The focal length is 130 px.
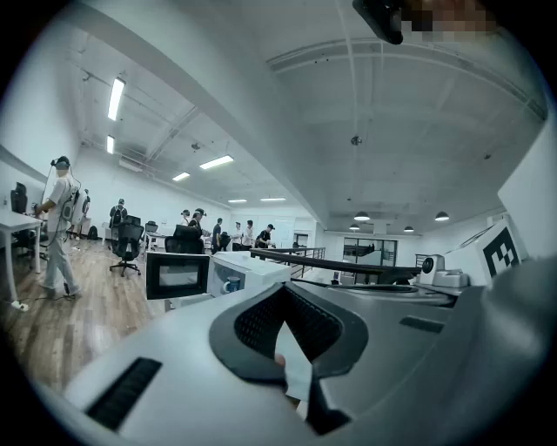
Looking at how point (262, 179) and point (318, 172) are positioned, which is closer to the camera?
point (318, 172)

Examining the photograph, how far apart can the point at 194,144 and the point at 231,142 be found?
3.780 ft

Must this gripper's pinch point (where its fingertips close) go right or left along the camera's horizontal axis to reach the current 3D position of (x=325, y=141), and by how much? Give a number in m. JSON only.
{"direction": "right", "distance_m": 1.077}

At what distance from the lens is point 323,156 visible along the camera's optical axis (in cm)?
325.1

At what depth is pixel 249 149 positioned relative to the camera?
1.416 metres

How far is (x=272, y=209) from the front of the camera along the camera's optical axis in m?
6.331

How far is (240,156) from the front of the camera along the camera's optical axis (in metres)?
3.795

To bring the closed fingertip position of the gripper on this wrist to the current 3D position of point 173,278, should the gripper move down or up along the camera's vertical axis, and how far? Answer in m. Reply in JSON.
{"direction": "down", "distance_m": 0.250}

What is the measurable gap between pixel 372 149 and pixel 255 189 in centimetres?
529.8

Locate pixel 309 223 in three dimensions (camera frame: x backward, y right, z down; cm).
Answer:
(-590.5, 136.1, 12.0)

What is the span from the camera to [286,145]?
189.2 cm

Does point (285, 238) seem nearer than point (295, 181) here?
No

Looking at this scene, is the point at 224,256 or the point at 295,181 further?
the point at 295,181

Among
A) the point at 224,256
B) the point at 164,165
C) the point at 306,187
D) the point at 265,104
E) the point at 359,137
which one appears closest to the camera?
the point at 224,256

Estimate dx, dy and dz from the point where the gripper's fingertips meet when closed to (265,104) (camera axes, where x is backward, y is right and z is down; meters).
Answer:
(-1.196, -0.178, -1.486)

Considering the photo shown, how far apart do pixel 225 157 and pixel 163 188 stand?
3870mm

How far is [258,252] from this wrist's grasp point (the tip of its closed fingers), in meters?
1.386

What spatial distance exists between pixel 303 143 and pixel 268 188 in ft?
12.364

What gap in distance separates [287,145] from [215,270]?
1.987 m

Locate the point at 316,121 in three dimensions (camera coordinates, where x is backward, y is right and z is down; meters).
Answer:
(-2.200, 0.731, -1.981)

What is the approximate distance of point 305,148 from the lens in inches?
105.96

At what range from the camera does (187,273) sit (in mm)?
611

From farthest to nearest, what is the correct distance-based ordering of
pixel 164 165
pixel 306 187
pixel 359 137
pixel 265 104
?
1. pixel 164 165
2. pixel 306 187
3. pixel 359 137
4. pixel 265 104

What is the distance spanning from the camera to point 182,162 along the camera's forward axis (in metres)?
4.201

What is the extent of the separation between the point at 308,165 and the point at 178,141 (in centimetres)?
386.5

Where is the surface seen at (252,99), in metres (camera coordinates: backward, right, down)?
(-1.091, -0.286, -1.294)

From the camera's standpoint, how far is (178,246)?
1.287 meters
